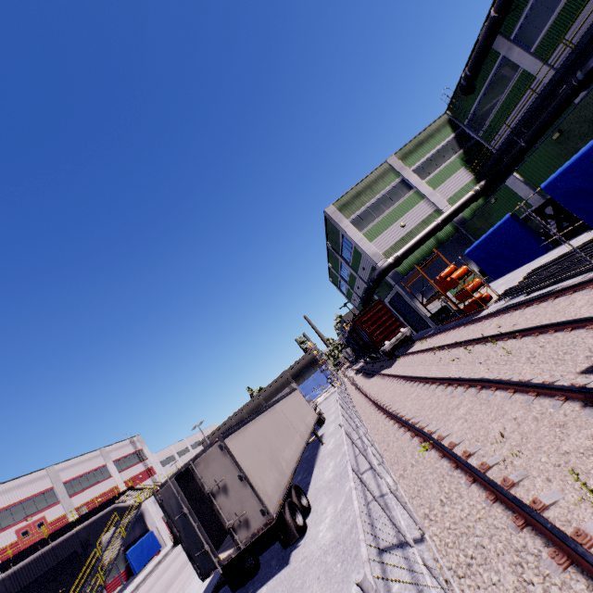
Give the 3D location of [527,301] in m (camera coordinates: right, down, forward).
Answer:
(8.58, 0.19, 11.00)

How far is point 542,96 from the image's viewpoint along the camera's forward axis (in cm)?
1958

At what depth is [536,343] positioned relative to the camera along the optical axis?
7816 millimetres

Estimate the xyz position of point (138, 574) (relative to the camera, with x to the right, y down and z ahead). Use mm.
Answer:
(-15185, 26674, 28500)

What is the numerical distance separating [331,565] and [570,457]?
572 cm

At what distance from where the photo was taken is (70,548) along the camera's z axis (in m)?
30.9

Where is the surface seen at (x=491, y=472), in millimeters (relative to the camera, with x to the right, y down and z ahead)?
(3194, 2875, 4855)

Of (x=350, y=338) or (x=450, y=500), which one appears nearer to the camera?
(x=450, y=500)

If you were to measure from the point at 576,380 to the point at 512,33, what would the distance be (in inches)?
1107

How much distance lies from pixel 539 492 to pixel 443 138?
33.7 m

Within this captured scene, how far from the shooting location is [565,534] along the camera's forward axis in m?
2.98

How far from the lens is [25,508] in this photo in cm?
3005

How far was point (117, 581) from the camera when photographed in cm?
3072

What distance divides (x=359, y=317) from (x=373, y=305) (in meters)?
1.73

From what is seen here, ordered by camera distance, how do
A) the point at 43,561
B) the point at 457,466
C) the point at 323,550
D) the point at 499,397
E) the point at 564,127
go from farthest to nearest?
1. the point at 43,561
2. the point at 564,127
3. the point at 323,550
4. the point at 499,397
5. the point at 457,466

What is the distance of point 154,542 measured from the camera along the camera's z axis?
29547 mm

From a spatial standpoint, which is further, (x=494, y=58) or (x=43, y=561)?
(x=43, y=561)

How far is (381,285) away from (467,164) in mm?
14141

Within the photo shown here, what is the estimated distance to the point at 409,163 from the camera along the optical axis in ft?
96.8

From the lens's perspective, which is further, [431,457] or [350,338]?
[350,338]

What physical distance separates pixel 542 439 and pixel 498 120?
31643 mm

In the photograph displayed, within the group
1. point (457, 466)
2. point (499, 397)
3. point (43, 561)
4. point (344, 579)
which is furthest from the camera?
point (43, 561)

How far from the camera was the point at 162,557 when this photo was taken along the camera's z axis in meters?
25.4
